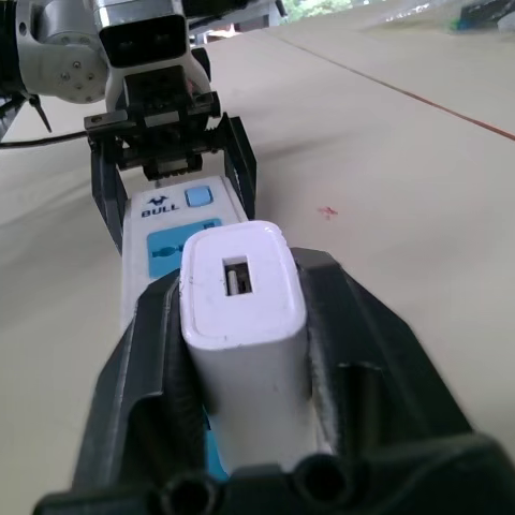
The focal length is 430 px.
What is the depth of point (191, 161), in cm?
24.1
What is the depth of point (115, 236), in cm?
21.3
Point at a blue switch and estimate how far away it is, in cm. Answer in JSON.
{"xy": [199, 195], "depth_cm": 20.2}
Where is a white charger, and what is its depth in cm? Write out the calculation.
Location: (244, 313)
Opposite edges: (190, 352), (307, 342)
Size in the image = sqrt((307 - 190)^2 + (352 - 342)^2) = 117 px
Actual size: about 1.9 cm
Distance from the camera = focal length * actual size / size in the image = 430 * 1.9 / 117 = 7.0 cm
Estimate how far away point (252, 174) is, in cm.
22.2
